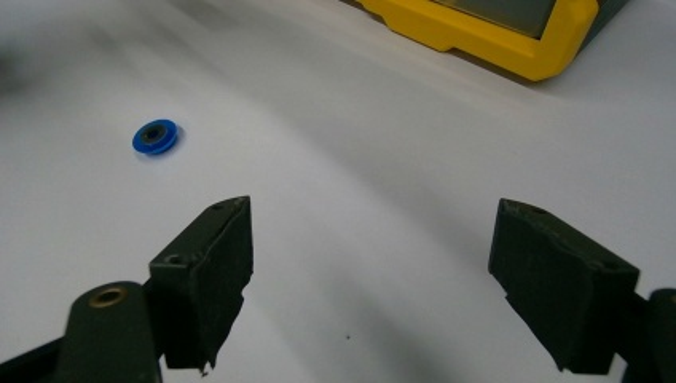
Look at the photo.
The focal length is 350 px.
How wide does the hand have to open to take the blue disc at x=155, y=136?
2.7 cm
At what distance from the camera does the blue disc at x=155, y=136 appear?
22.7 cm
